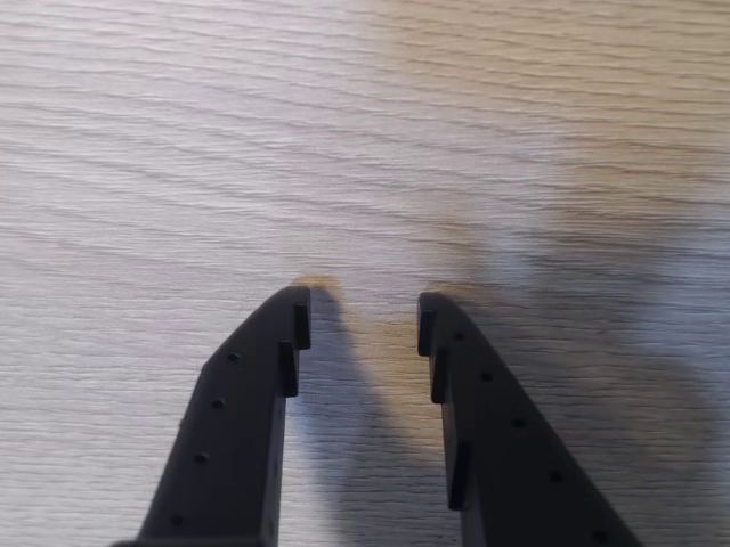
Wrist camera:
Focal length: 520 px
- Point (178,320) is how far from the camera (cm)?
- 12.8 cm
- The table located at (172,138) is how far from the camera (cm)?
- 12.2 cm
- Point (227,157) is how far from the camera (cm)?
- 12.2 cm
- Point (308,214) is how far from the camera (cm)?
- 12.3 cm
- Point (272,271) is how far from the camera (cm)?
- 12.6 cm
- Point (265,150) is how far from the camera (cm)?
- 12.2 cm
